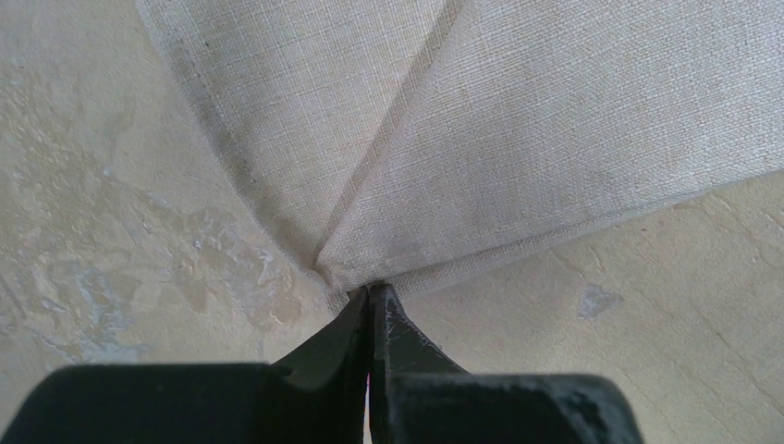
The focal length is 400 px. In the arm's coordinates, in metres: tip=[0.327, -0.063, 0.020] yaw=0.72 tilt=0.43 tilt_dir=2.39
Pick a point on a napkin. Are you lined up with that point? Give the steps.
Napkin: at (481, 129)
Where the gripper would land: (379, 280)
Gap right in the picture ≈ 0.034 m
Gap up in the picture ≈ 0.060 m
Picture right, in the arm's axes = (cos(yaw), sin(yaw)) = (cos(0.72), sin(0.72)) = (0.752, 0.659)
Picture up, in the arm's axes = (-sin(yaw), cos(yaw)) = (-0.659, 0.752)
Move = gap right × picture right + gap up × picture up = 0.034 × (0.752, 0.659) + 0.060 × (-0.659, 0.752) = (-0.014, 0.068) m
Target = tip + move = (0.327, -0.063) + (-0.014, 0.068) = (0.313, 0.005) m
Length of the move = √((-0.014)² + 0.068²) = 0.069 m
Lined up (within 0.02 m)? 0.069 ≥ 0.02, so no
